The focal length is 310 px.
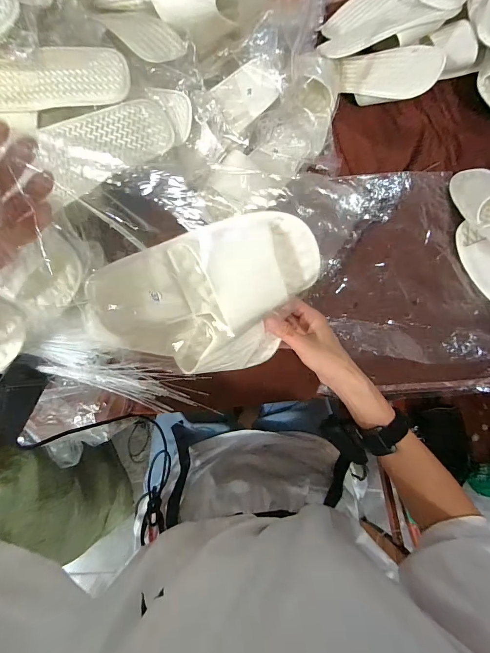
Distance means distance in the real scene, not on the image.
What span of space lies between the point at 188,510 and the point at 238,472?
117mm

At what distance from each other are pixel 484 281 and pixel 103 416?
59.6cm

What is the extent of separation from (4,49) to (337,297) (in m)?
0.521

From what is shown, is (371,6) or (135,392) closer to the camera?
(135,392)

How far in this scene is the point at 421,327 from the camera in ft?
1.554

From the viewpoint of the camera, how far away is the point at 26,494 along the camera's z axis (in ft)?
1.967

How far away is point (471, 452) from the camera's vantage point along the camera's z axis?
2.376 ft

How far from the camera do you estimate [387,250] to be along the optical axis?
0.510 meters

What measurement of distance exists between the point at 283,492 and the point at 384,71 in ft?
2.477

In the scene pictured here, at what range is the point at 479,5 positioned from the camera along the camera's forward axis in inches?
24.50

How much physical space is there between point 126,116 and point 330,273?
14.75 inches

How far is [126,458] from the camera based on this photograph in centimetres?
116.5

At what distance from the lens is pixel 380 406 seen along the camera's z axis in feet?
1.190

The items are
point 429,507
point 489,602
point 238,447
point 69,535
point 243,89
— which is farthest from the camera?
point 69,535

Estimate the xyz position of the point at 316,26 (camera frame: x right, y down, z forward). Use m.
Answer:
(0.155, -0.656, 0.684)

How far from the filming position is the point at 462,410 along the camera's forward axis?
753 millimetres

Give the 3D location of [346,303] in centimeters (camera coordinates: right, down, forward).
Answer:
(15.6, -3.6, 48.1)

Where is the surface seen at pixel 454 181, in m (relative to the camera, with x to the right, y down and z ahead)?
(0.370, -0.256, 0.553)

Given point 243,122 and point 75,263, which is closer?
point 75,263

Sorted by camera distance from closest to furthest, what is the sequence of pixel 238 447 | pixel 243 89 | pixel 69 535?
1. pixel 243 89
2. pixel 238 447
3. pixel 69 535

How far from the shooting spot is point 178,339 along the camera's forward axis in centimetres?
38.2

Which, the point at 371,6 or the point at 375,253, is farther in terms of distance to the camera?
the point at 371,6

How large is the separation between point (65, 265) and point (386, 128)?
615 millimetres
